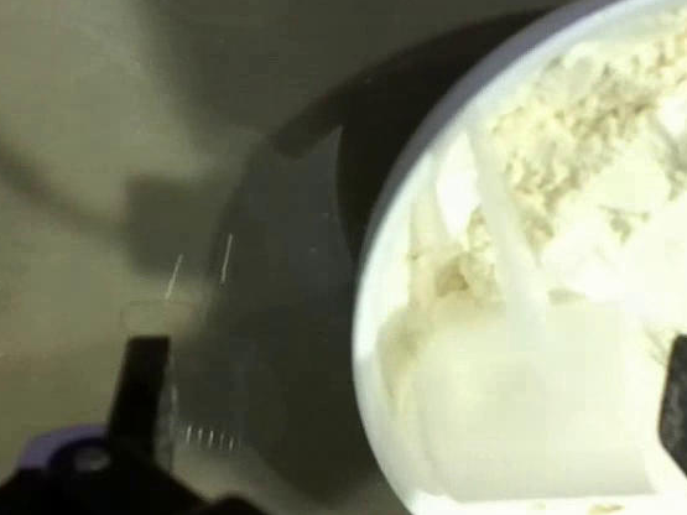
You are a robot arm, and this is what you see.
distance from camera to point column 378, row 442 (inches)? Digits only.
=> 8.6
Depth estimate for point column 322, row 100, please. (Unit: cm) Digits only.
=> 26.0
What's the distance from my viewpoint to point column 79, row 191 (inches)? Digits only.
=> 10.5
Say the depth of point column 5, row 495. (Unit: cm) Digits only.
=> 11.2
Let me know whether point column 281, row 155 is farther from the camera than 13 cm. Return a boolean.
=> True
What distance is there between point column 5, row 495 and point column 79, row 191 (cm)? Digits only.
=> 16.7
